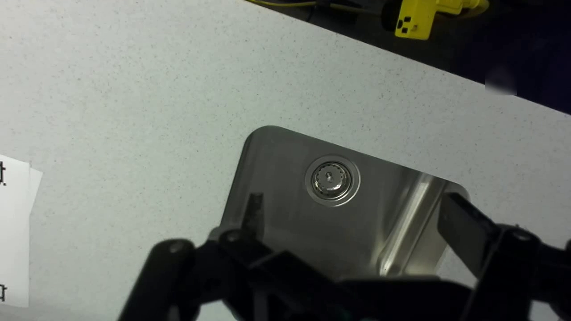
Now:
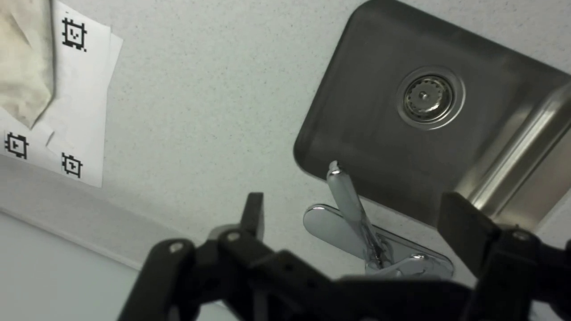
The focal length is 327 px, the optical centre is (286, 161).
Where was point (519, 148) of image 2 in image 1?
[409, 214]
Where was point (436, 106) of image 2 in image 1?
[340, 185]
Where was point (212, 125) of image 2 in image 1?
[136, 237]
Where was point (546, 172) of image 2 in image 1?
[431, 235]
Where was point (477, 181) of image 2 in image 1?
[384, 243]
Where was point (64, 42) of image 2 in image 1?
out of view
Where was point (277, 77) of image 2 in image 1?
[190, 192]
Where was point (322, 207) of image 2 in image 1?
hidden
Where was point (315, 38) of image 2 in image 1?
[218, 159]
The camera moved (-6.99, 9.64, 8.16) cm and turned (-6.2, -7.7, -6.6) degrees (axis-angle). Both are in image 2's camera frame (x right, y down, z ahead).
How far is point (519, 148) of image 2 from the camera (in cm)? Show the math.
Match in image 1: (409, 214)
Lens distortion: small
With the camera's turn undone = (409, 214) rotated by (6.2, 7.7, 6.6) degrees = (454, 197)
Disparity in x = 454 - 519 = -65 px
Pixels from centre = 454 - 286 = 168 px
Depth = (focal length * move right - pixels from centre * move ahead) / disparity = (327 * (-6.99) - 168 * 8.16) / (-65) = (-2285.73 - 1370.88) / (-65) = -3656.61 / (-65) = 56.3 cm
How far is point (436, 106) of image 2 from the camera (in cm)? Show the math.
Match in image 1: (340, 185)
Lens distortion: small
With the camera's turn undone = (340, 185) rotated by (6.2, 7.7, 6.6) degrees = (385, 159)
Disparity in y = 159 - 106 = 53 px
Pixels from centre = 159 - 161 = -2 px
Depth = (focal length * move down - pixels from centre * move ahead) / disparity = (327 * 9.64 - (-2) * 8.16) / 53 = (3152.28 - (-16.32)) / 53 = 3168.6 / 53 = 59.8 cm
